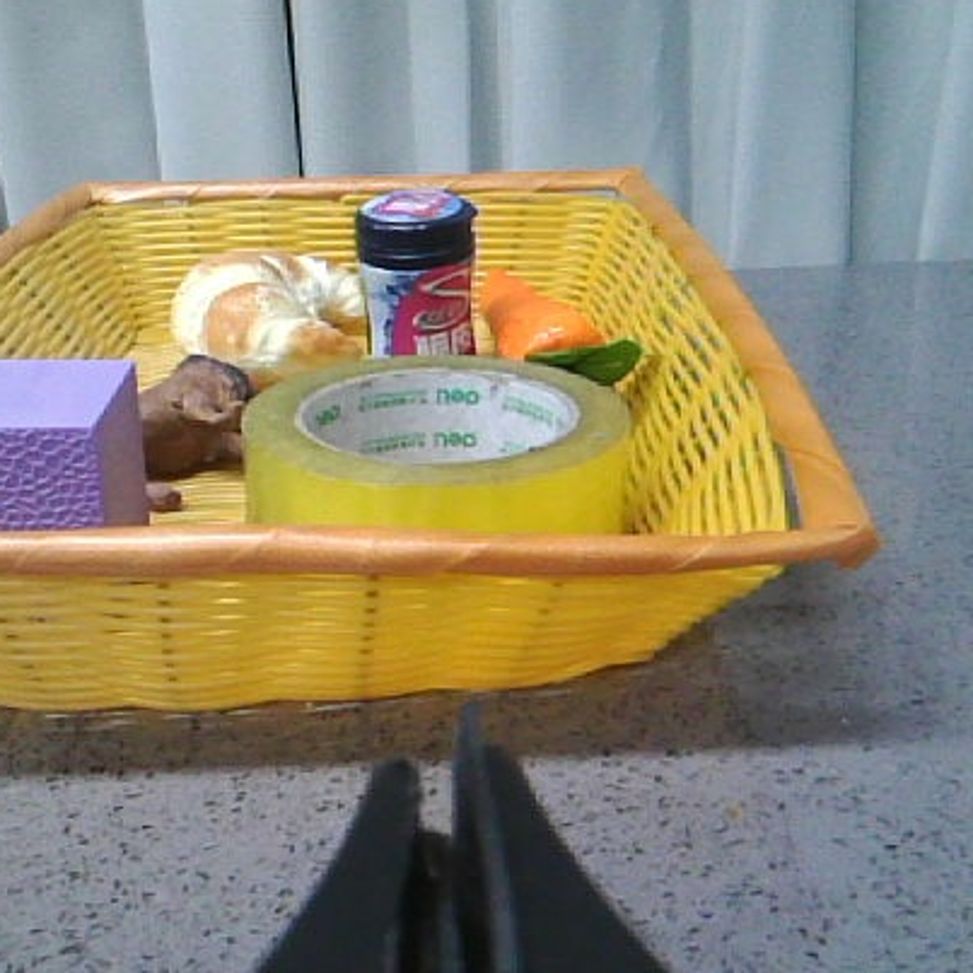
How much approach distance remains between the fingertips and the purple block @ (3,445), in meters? 0.200 m
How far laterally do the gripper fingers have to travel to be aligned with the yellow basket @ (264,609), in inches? 1.6 in left
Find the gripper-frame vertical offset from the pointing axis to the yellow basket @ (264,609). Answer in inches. 1.7 in down
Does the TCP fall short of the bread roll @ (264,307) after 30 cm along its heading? yep
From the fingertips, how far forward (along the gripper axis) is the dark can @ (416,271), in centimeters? 37.1 cm
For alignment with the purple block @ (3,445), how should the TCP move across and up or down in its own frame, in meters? 0.114 m left, 0.020 m down
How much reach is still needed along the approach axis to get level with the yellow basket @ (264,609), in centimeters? 14.7 cm
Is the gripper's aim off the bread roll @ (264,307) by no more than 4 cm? nope
